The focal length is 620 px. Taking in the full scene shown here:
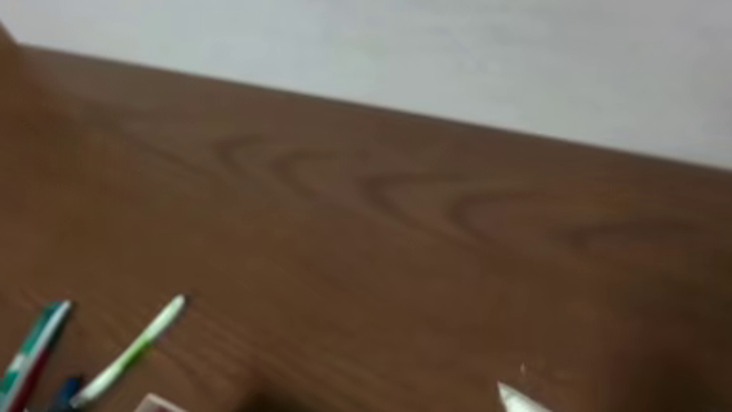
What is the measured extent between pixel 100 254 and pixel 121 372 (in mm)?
153

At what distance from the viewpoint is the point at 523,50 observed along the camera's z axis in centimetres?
52.3

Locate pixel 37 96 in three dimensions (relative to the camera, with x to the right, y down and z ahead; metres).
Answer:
(-0.461, -0.153, 0.881)

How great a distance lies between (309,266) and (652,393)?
30.3 cm

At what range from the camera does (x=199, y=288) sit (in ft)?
1.930

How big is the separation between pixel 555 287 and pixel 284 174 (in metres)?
0.302

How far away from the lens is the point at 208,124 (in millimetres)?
740

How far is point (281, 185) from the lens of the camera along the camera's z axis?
64.5cm

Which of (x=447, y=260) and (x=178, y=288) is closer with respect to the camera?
(x=447, y=260)

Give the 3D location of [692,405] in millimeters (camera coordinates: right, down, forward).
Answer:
(224, 137, 411)

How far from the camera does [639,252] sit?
1.617 feet

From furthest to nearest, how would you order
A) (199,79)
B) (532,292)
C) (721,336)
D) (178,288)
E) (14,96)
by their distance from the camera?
(14,96), (199,79), (178,288), (532,292), (721,336)

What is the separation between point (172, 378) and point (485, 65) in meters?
0.389

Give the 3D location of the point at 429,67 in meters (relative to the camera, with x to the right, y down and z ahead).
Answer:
(0.062, -0.131, 0.594)

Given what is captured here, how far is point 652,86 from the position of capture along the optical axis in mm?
490

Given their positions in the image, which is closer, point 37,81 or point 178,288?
point 178,288

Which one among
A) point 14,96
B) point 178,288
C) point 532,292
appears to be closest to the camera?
point 532,292

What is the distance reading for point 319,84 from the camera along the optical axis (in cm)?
70.3

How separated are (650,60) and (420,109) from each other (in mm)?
241

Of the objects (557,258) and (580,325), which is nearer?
(580,325)

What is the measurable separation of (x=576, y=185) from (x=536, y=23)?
147 mm

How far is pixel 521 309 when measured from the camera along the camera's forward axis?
1.602ft

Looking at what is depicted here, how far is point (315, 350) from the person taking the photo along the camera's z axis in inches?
20.23
